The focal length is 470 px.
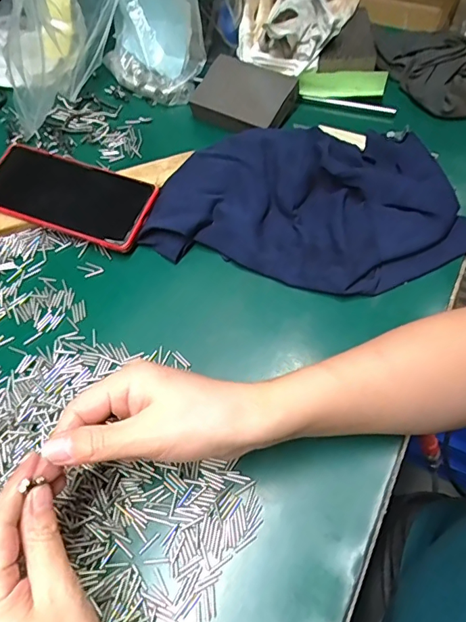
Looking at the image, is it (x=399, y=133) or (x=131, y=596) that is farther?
(x=399, y=133)

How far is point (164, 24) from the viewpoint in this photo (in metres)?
0.521

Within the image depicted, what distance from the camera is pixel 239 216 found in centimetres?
42.3

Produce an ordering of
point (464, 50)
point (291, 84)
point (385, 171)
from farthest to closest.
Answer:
point (464, 50) → point (291, 84) → point (385, 171)

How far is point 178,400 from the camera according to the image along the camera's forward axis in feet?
0.865

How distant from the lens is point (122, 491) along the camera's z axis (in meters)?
0.328

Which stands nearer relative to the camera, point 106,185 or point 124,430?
point 124,430

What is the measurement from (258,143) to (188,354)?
21.3 cm

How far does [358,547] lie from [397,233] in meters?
0.250

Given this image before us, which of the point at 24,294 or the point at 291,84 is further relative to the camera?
the point at 291,84

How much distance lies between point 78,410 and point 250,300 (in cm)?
18.4

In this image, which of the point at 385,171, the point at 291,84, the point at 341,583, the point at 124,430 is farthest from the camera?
the point at 291,84

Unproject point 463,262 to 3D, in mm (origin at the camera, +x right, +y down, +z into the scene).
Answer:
(199, -42, 407)

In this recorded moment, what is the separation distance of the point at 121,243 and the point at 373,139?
0.911 ft

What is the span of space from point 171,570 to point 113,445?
11.1 centimetres

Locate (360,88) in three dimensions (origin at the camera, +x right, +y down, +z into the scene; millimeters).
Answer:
(142, -247, 520)

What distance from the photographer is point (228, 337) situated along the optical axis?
38.9 centimetres

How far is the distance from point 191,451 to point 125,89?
457 mm

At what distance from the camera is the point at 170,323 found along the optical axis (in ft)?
1.293

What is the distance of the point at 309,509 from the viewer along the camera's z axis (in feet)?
1.046

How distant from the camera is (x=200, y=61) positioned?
521 mm

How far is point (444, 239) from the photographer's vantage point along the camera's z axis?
409mm

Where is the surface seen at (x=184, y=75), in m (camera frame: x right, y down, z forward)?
(-0.056, -0.272, 0.539)
